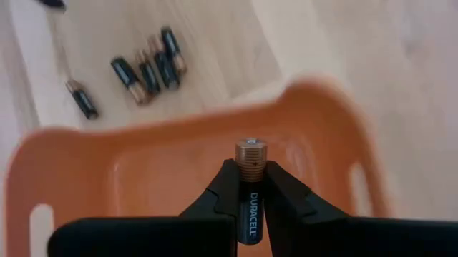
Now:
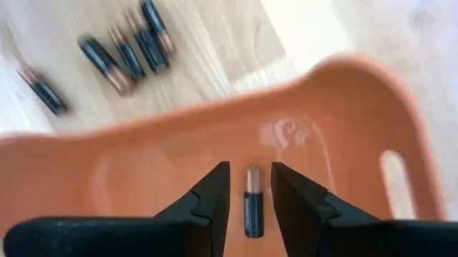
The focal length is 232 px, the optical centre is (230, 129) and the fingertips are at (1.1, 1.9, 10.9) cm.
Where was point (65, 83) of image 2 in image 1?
[98, 93]
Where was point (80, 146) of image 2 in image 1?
[100, 143]
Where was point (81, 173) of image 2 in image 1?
[100, 166]
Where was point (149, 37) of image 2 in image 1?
[165, 59]
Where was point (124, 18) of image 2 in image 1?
[147, 44]
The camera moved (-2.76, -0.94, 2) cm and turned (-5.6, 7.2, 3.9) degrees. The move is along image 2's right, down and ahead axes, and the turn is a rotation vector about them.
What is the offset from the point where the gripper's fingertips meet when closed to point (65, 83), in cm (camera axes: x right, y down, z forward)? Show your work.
Match in image 1: (98, 93)
Lens distortion: small
Without the rotation = (98, 93) rotated by (5.6, -7.2, -3.9) degrees = (50, 76)
Disparity in x = 50 − 65 = -15 px
Pixels from centre = 50 − 230 = -180 px
Depth = (focal length × move right − pixels from centre × move ahead) / disparity = (232 × (-2.76) − (-180) × 2) / (-15) = (-640.32 − (-360)) / (-15) = -280.32 / (-15) = 18.7 cm
Right of the camera = (x − centre x) × depth / focal length = (65 − 230) × 18.7 / 232 = -13.3 cm
Down from the camera = (y − centre y) × depth / focal length = (83 − 129) × 18.7 / 232 = -3.7 cm
Offset = (right, down, depth) − fingertips = (-13.3, -3.7, 18.7) − (1.1, 1.9, 10.9) = (-14.4, -5.6, 7.8) cm
Between the fingers? no
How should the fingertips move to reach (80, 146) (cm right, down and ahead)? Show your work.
Match in image 1: (100, 143)
Lens distortion: small
Without the rotation = (100, 143) rotated by (5.6, -7.2, -3.9) degrees = (60, 131)
Disparity in x = 60 − 80 = -20 px
Pixels from centre = 60 − 230 = -170 px
Depth = (focal length × move right − pixels from centre × move ahead) / disparity = (232 × (-2.76) − (-170) × 2) / (-20) = (-640.32 − (-340)) / (-20) = -300.32 / (-20) = 15.0 cm
Right of the camera = (x − centre x) × depth / focal length = (80 − 230) × 15.0 / 232 = -9.7 cm
Down from the camera = (y − centre y) × depth / focal length = (146 − 129) × 15.0 / 232 = 1.1 cm
Offset = (right, down, depth) − fingertips = (-9.7, 1.1, 15.0) − (1.1, 1.9, 10.9) = (-10.8, -0.8, 4.1) cm
Between the fingers? no
